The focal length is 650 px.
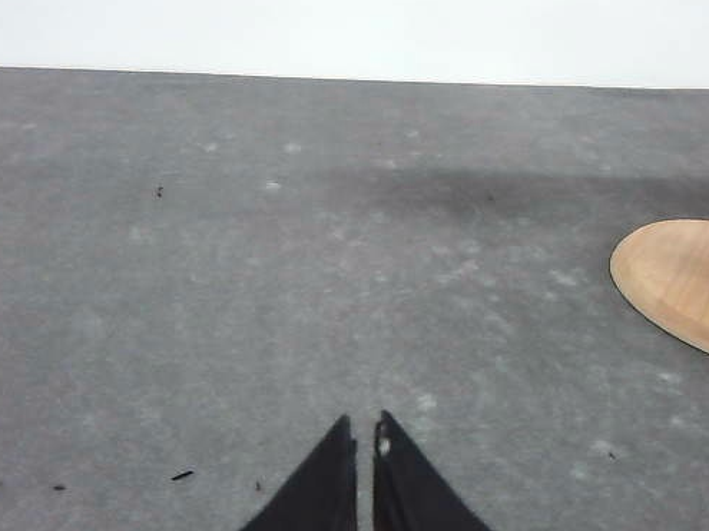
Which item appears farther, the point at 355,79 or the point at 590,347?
the point at 355,79

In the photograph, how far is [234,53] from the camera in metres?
0.684

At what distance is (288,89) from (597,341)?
17.29 inches

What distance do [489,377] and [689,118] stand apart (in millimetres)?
502

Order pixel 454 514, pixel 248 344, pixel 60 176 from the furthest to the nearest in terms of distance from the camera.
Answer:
1. pixel 60 176
2. pixel 248 344
3. pixel 454 514

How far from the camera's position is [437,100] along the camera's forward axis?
66.9 cm

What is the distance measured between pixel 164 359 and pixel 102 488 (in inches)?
2.92

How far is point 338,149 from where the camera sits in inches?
21.42

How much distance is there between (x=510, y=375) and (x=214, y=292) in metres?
0.163

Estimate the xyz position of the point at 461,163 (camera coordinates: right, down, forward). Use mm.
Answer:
(88, -83, 534)

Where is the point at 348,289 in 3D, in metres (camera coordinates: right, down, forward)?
(-0.003, 0.014, 0.368)

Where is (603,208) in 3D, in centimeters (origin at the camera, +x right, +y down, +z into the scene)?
(18.4, -4.2, 48.1)

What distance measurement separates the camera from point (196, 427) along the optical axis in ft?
0.894

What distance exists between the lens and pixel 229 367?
30.6cm

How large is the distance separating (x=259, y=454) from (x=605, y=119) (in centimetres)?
53.6

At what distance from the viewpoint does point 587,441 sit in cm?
27.9

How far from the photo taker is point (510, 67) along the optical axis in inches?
28.72

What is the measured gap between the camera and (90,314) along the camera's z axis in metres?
0.333

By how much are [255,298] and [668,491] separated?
0.217m

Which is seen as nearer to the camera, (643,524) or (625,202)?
(643,524)

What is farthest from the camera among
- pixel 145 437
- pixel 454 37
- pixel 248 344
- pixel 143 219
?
pixel 454 37

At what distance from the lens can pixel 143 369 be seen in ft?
0.984

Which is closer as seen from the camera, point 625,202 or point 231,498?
point 231,498
